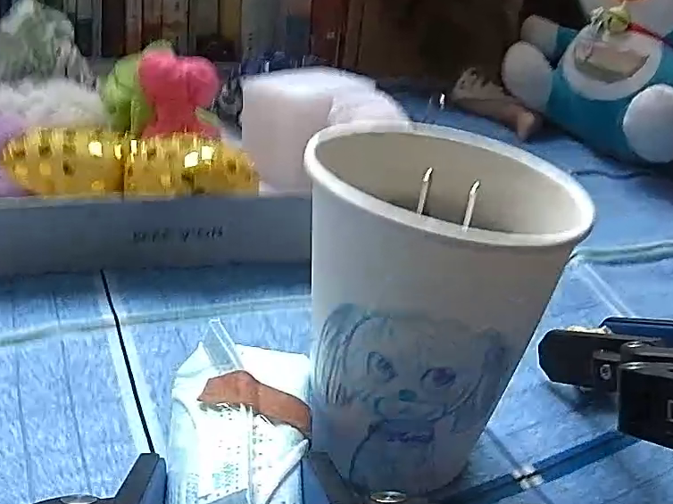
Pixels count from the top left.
How wide is the scribbled cup at (x=427, y=308), for grasping purposes, in millimeters?

Around 60mm

Of the two, the scribbled cup at (x=427, y=308) and the gold sequin bow at (x=55, y=163), which one is farther back?

The gold sequin bow

Please give distance of the gold sequin bow at (x=55, y=163) from the scribbled cup at (x=427, y=308). In millimeters, please.

Around 194mm

